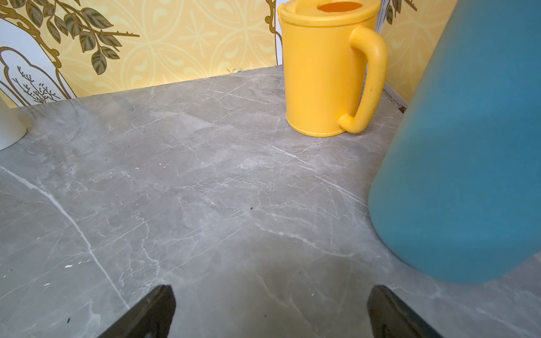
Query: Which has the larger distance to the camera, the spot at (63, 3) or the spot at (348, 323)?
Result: The spot at (63, 3).
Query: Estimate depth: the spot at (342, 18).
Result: 182 mm.
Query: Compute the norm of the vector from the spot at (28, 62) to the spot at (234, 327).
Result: 552 mm.
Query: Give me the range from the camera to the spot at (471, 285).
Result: 150 mm.
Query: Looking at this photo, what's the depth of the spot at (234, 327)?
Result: 143 mm.
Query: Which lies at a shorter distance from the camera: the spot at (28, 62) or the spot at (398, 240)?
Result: The spot at (398, 240).
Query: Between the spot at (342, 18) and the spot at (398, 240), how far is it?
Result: 171 mm.
